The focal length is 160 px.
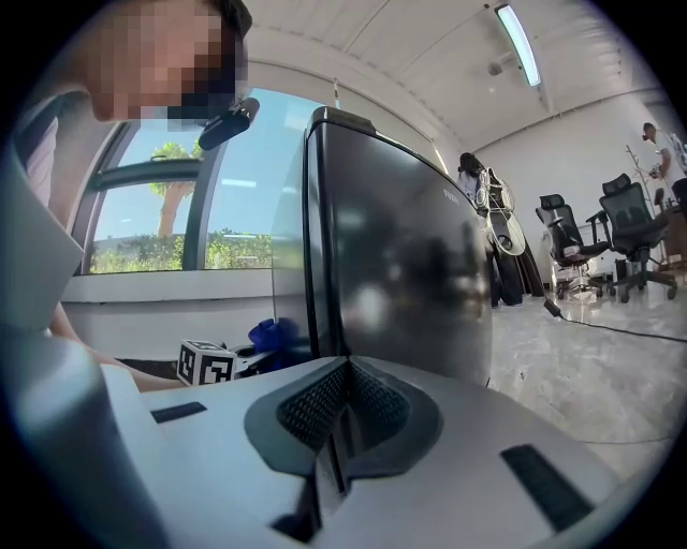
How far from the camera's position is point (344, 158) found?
0.415 feet

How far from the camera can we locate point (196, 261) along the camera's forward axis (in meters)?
0.628

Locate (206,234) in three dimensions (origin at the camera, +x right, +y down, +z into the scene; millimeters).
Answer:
(-754, -227, 691)

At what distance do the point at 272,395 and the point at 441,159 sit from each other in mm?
3130

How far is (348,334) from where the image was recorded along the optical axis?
0.410ft

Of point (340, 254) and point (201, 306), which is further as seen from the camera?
point (201, 306)

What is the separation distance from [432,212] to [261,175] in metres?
1.135

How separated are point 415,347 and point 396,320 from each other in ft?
0.126

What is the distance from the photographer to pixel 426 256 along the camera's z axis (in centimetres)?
16.2

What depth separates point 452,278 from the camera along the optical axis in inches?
7.09

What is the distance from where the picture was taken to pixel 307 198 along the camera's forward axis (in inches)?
5.58

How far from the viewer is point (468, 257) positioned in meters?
0.213

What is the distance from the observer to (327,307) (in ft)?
0.409

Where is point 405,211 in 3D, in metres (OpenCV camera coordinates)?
(0.059, -0.067, 0.156)

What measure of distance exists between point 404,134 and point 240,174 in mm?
2006

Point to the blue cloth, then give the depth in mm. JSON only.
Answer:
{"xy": [273, 332], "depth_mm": 327}

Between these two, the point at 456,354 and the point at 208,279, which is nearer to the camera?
the point at 456,354

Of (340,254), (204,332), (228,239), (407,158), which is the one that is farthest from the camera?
(228,239)
